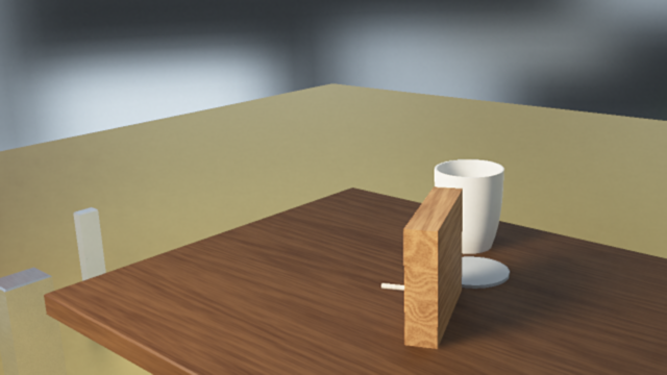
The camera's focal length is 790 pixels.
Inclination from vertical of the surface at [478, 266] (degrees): 90
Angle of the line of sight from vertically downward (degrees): 73
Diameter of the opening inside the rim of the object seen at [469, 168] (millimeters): 86
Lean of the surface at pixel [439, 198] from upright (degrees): 90
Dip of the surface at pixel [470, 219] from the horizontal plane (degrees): 84
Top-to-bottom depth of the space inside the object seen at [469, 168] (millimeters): 106
